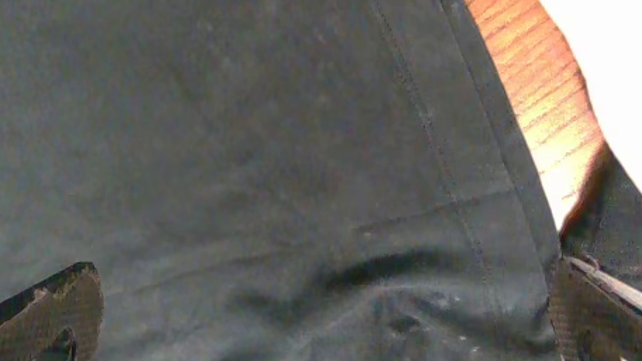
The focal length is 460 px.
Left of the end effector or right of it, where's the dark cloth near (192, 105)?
Left

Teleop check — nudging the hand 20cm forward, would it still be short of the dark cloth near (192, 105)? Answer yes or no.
No

